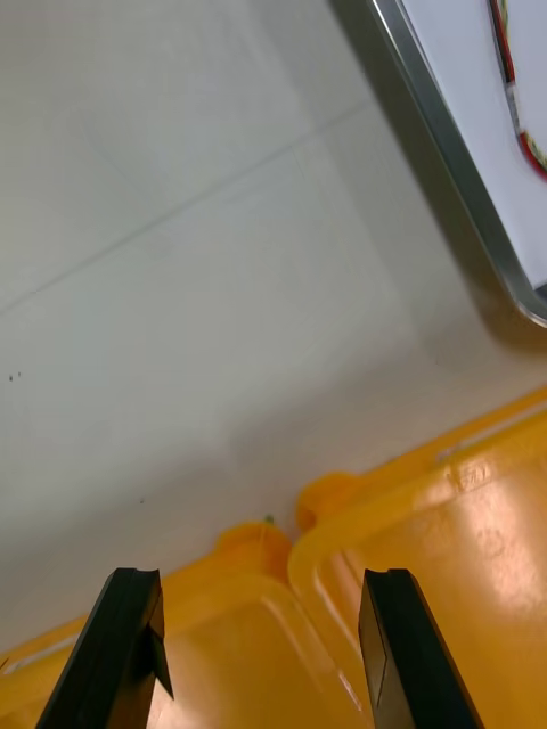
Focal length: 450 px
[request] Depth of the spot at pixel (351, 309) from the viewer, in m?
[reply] 0.259 m
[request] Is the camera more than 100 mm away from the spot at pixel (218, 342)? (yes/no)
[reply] yes
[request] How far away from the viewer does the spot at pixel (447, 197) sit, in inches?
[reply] 9.7 in
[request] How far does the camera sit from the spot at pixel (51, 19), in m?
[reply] 0.234 m
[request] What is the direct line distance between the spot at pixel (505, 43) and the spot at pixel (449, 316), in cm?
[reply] 14.4 cm
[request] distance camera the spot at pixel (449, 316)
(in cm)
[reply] 25.9 cm
